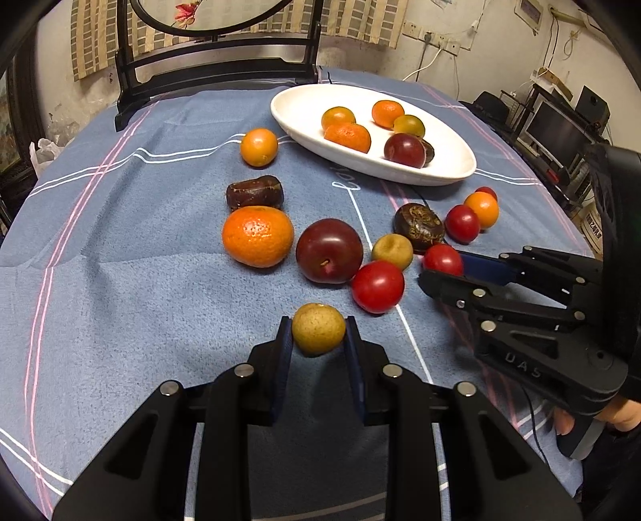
At what distance from the camera does pixel (x=427, y=77) appear? Give it in centimetres. 89.6 cm
Is distance camera to pixel (x=375, y=200) smaller than 30 cm? Write 1 for yes and 0 for no. 1
From the camera, how far is pixel (x=259, y=331)? Give it in centimetres. 12.8 cm
Check whether the distance from the camera to pixel (x=310, y=102) is below 20 cm. Write 1 for yes and 0 for no. 0
Identify whichever of pixel (x=433, y=170) and pixel (x=232, y=172) lies farther from the camera. pixel (x=433, y=170)
How far into the scene is pixel (x=398, y=278), counting from the camera? Give it in centimetres. 13.4 cm
What is the true 3D distance from pixel (x=259, y=331) to pixel (x=232, y=172)? Give it in centimetres. 14.4 cm
Distance between pixel (x=375, y=200) and pixel (x=433, y=170) please
Give it in centimetres. 10.6 cm
